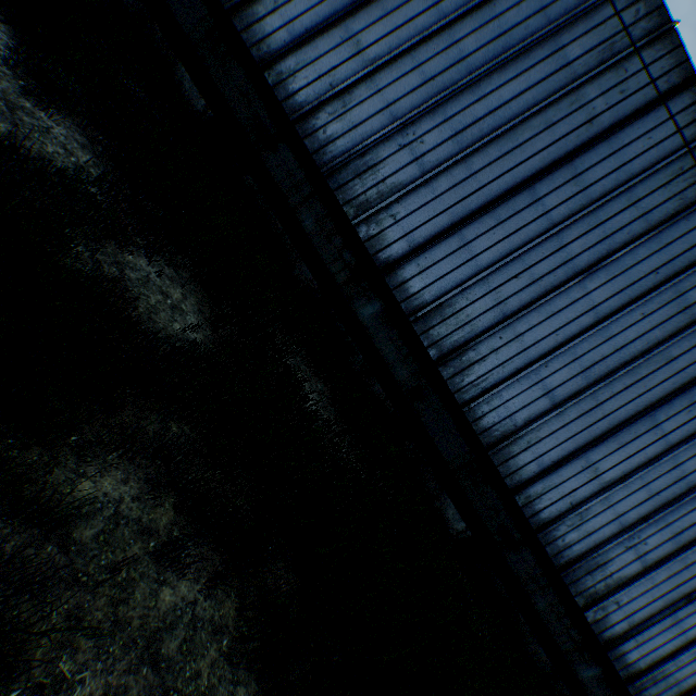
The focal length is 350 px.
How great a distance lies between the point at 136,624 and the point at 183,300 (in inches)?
139

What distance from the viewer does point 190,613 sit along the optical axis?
106 inches

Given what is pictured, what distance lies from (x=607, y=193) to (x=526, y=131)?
2.72 meters

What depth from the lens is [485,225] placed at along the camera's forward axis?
360 inches

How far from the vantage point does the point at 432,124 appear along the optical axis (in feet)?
29.1

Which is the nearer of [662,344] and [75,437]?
[75,437]

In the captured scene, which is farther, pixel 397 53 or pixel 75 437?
pixel 397 53

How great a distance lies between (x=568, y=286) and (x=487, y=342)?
8.63ft

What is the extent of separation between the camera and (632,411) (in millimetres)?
9828

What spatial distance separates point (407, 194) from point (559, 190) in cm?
405

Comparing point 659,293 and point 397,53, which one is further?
point 659,293

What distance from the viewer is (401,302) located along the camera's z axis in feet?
30.3

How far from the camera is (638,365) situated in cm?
971

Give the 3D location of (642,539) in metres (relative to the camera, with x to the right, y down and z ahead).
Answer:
(8.64, 5.64, 10.22)

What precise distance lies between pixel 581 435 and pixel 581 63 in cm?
980

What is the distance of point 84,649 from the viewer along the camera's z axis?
2.05 m

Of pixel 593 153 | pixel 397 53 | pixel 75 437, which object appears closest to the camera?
pixel 75 437

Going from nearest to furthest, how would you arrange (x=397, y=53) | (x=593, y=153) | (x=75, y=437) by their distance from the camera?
1. (x=75, y=437)
2. (x=397, y=53)
3. (x=593, y=153)

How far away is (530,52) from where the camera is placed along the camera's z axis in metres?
8.81

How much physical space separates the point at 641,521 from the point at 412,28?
582 inches

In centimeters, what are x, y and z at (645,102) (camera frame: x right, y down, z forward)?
(774, -638, 905)

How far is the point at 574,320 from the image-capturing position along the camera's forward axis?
9508 millimetres

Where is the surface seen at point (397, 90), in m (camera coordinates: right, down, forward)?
(1.24, -6.47, 8.75)
